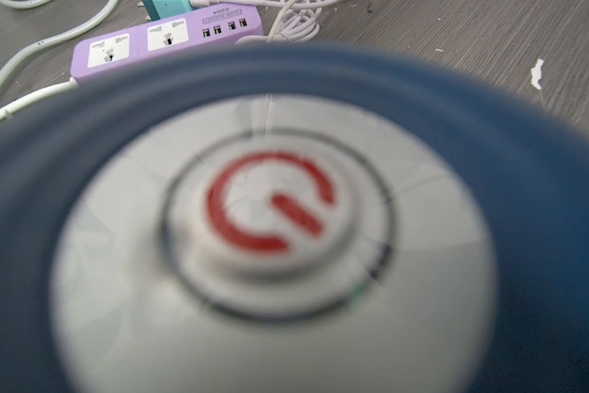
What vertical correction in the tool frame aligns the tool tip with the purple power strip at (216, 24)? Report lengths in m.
up 0.107m
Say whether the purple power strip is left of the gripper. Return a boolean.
true
